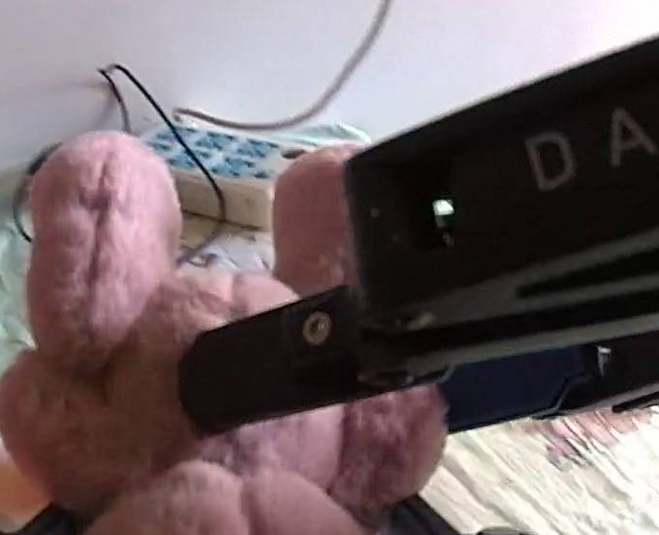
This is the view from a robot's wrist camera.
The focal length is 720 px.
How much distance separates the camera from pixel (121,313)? 12.4 cm.
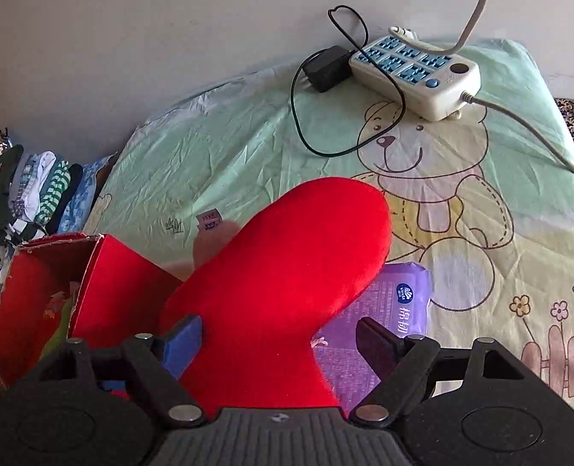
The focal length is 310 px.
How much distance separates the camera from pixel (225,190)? 38.7 cm.
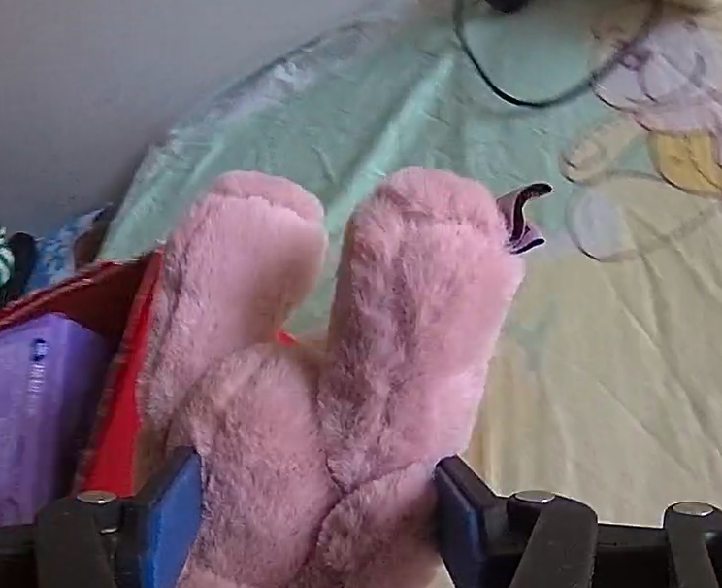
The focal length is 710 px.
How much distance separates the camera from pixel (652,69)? 34.5 cm.
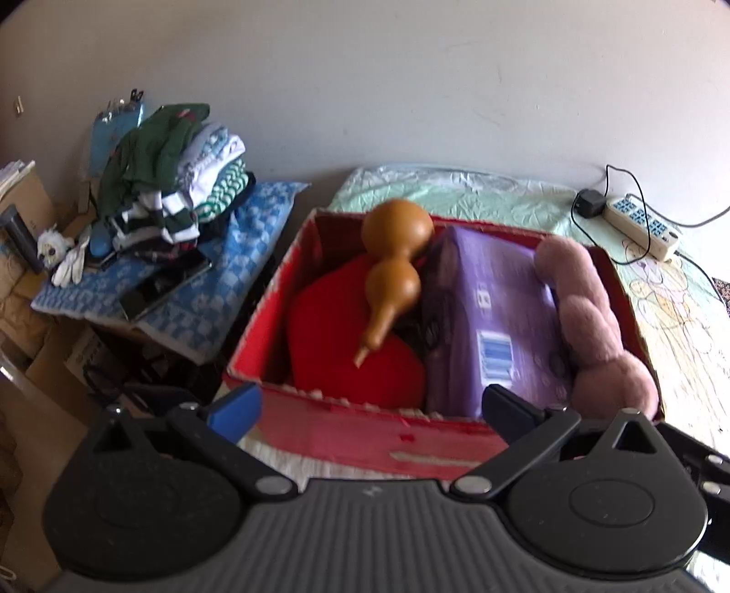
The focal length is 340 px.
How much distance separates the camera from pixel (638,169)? 50.0 cm.
